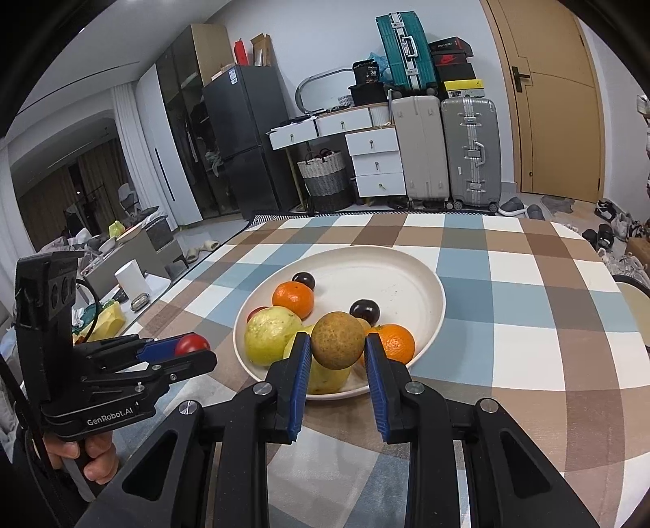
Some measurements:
Does the small brown round fruit at 337,334 measure over 4.1 centimetres across? no
From the small brown round fruit at 337,334, in which camera directions and by how much does the white plate at 407,292 lie? Left/right, up/down, forward/back please. 6.9 centimetres right; 1.3 centimetres up; 12.7 centimetres forward
